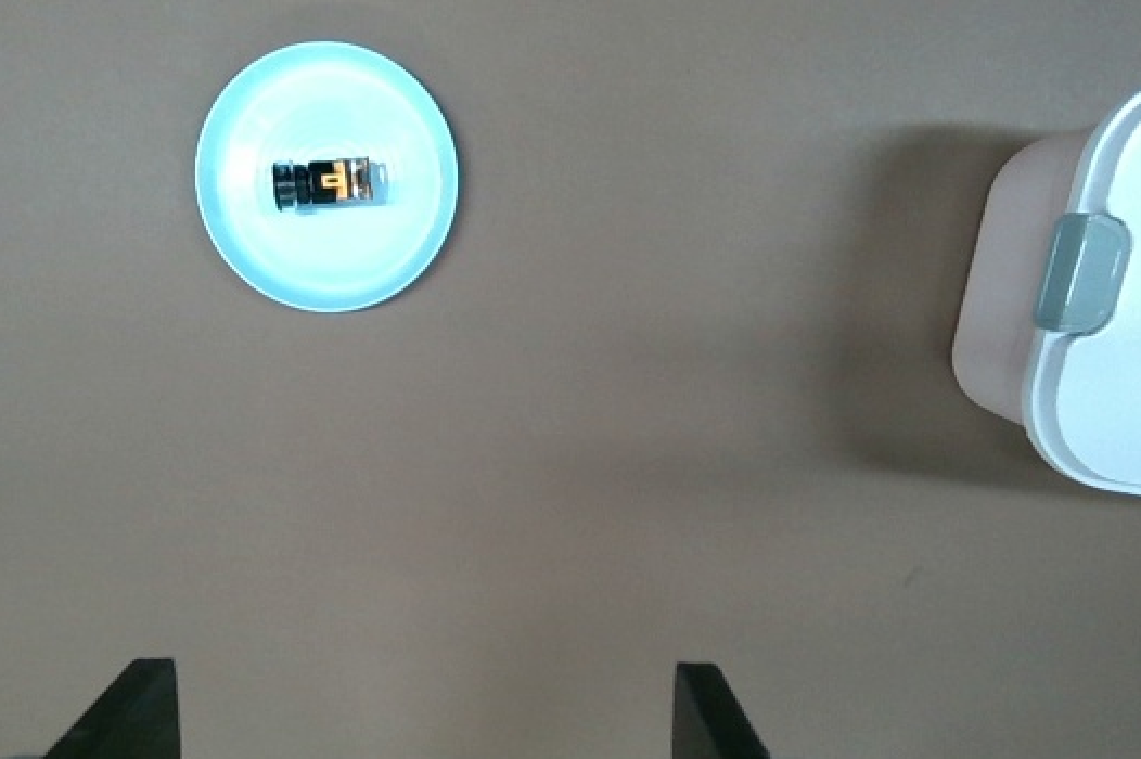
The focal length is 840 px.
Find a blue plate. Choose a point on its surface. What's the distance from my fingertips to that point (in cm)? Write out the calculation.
Where the fingertips would meet: at (427, 708), depth ~ 16.4 cm
Blue plate: at (315, 100), depth ~ 58.9 cm
Forward = object depth - fingertip depth = 58.9 - 16.4 = 42.5 cm
Right of the fingertips ~ -10.5 cm
Down from the fingertips ~ -26.6 cm
Total distance = sqrt(forward**2 + right**2 + down**2) = sqrt(42.5**2 + (-10.5)**2 + (-26.6)**2) = 51.2 cm
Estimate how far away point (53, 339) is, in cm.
63.1
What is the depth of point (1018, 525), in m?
0.65
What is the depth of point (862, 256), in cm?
61.0
